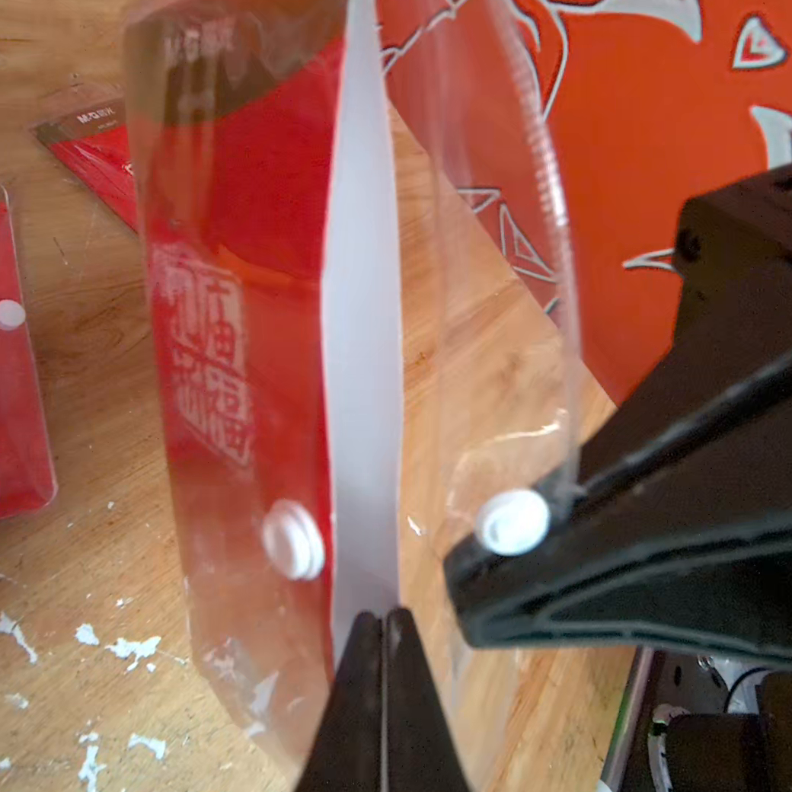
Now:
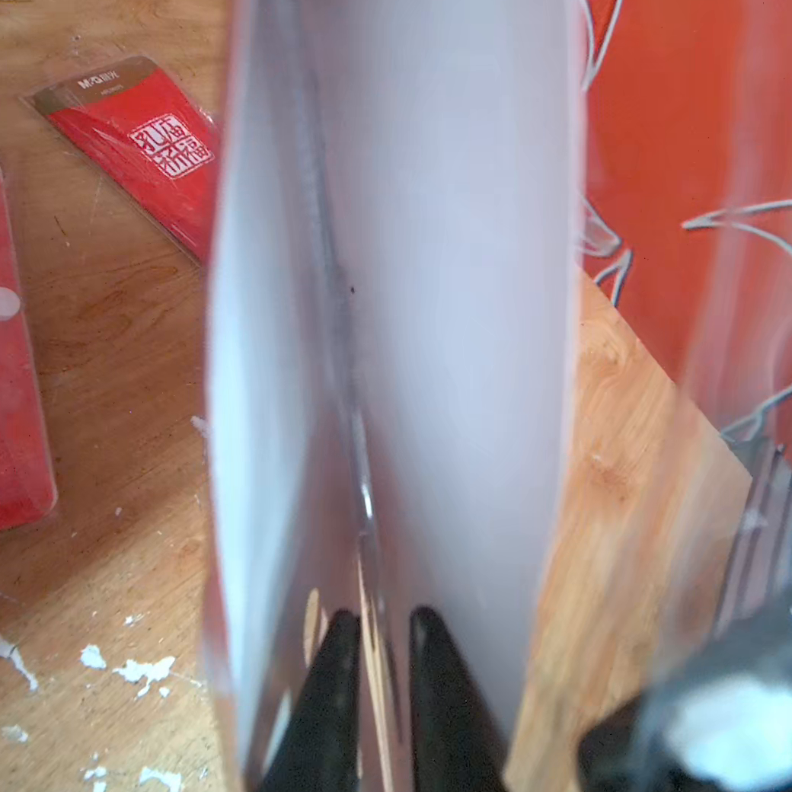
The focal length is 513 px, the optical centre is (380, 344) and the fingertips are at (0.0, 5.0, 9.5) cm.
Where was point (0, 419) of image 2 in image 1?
[6, 418]
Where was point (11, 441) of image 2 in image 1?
[16, 438]
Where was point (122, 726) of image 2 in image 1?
[113, 697]
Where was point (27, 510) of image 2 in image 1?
[31, 500]
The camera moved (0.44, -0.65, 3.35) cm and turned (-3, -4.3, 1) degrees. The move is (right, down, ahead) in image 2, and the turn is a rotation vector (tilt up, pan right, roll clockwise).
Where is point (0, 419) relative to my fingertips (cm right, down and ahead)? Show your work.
Same point in image 1: (6, 418)
Lens distortion: small
With the camera's turn undone = (6, 418) rotated by (3, 4.3, -1) degrees = (65, 394)
Parallax in x = 65 − 0 = 65 px
Pixels from centre = 65 − 380 = -315 px
Depth = (focal length × move right − pixels from centre × move ahead) / parallax = (513 × 0.44 − (-315) × 3.35) / 65 = (225.72 − (-1055.25)) / 65 = 1280.97 / 65 = 19.7 cm
Right of the camera ≈ -14.6 cm
Down from the camera ≈ 2.7 cm
Offset = (right, down, depth) − fingertips = (-14.6, 2.7, 19.7) − (0.0, 5.0, 9.5) = (-14.6, -2.3, 10.2) cm
If I closed now, would that point be between the fingertips? no
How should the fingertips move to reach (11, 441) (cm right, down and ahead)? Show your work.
Same point in image 1: (16, 438)
Lens distortion: small
With the camera's turn undone = (16, 438) rotated by (3, 4.3, -1) degrees = (75, 412)
Parallax in x = 75 − 11 = 64 px
Pixels from centre = 75 − 380 = -305 px
Depth = (focal length × move right − pixels from centre × move ahead) / parallax = (513 × 0.44 − (-305) × 3.35) / 64 = (225.72 − (-1021.75)) / 64 = 1247.47 / 64 = 19.5 cm
Right of the camera ≈ -14.1 cm
Down from the camera ≈ 3.5 cm
Offset = (right, down, depth) − fingertips = (-14.1, 3.5, 19.5) − (0.0, 5.0, 9.5) = (-14.1, -1.5, 10.0) cm
If I closed now, would that point be between the fingertips? no
